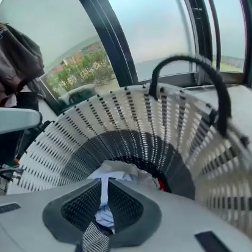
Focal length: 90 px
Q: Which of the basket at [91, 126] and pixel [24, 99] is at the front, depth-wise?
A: The basket at [91, 126] is nearer.
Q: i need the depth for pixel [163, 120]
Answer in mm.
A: Its depth is about 183 millimetres.
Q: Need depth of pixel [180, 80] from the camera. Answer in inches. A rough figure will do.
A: Maybe 33 inches.
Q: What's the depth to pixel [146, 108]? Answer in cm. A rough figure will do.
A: The camera is 20 centimetres from pixel [146, 108].
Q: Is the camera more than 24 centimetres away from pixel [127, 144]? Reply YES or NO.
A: YES
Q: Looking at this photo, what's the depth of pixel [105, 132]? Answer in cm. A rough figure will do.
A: Approximately 31 centimetres.
